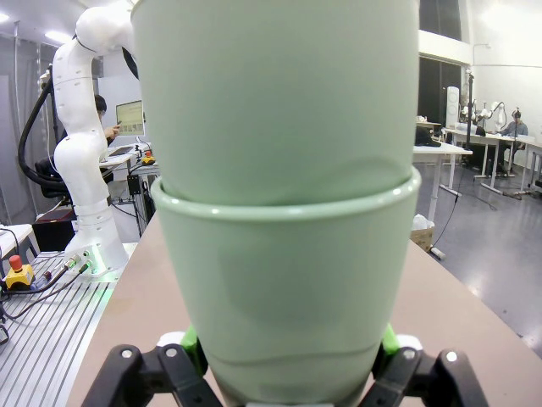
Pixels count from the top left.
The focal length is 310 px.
Question: Camera-to-surface at (459, 16) range?
Options: 483cm | 778cm
Answer: 483cm

Question: the depth at the surface at (494, 30)?
Options: 236cm | 81cm | 402cm | 138cm
Answer: 402cm

Question: Out of the surface at (119, 74) and the surface at (193, 274), which one is the farther away?
Options: the surface at (119, 74) | the surface at (193, 274)
Answer: the surface at (119, 74)

Question: Is the surface at (47, 336) nearer to the point the photo was taken from than the surface at (500, 283)?
Options: No | Yes
Answer: Yes

Question: What's the distance from my viewpoint to the surface at (156, 362)?
Options: 9cm | 5cm
Answer: 9cm

Question: If you stretched a string from the surface at (119, 74) straight to the surface at (193, 274), how long would it be?
Options: 505cm | 243cm
Answer: 505cm

